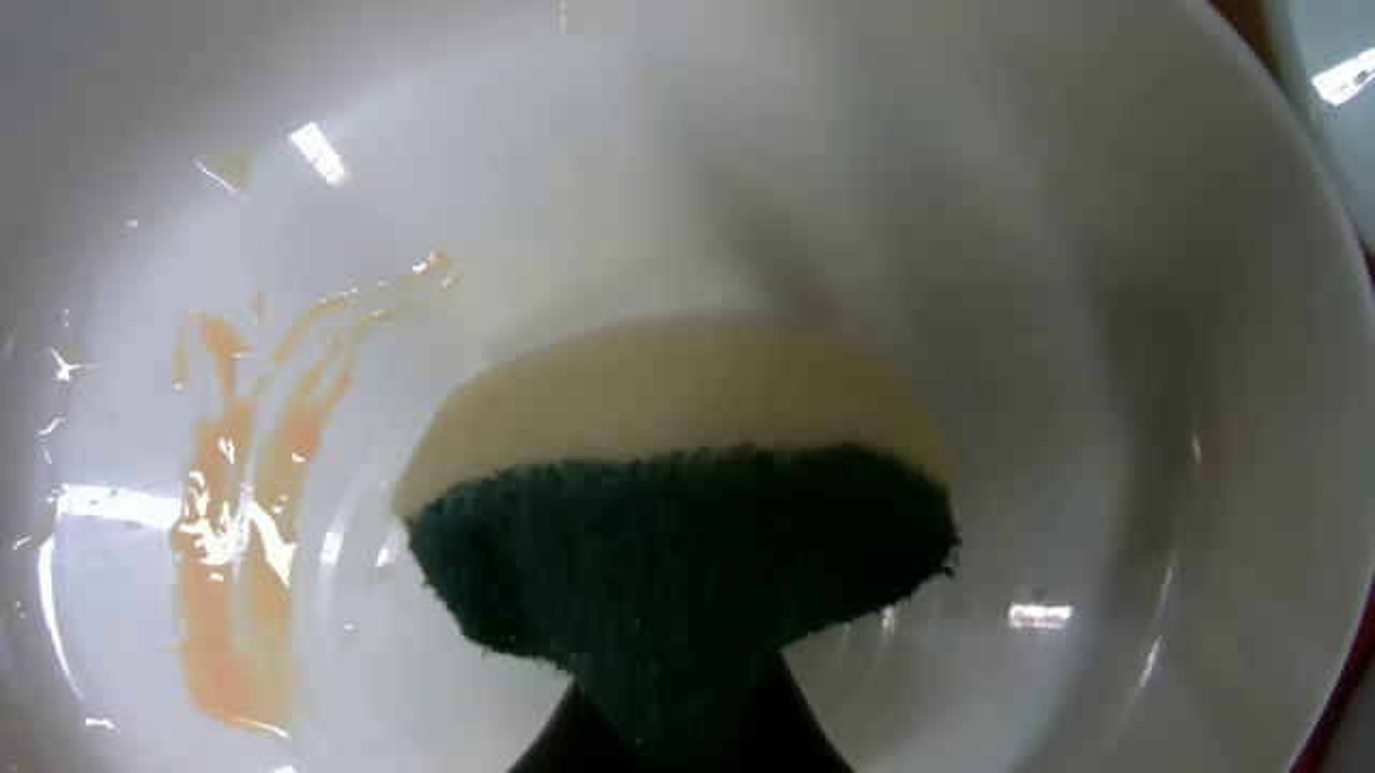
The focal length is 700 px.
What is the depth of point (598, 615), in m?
0.073
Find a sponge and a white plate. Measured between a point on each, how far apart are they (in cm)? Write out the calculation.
Sponge: pixel (637, 604), depth ≈ 7.1 cm
White plate: pixel (995, 181), depth ≈ 8.2 cm
Gap across the image ≈ 6.3 cm
Depth gap = 8.2 - 7.1 = 1.1 cm
Straight-line distance = √(gap across the image² + depth gap²) = √(6.3² + 1.1²) = 6.4 cm
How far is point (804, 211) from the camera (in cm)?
8.2
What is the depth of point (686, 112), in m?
0.077
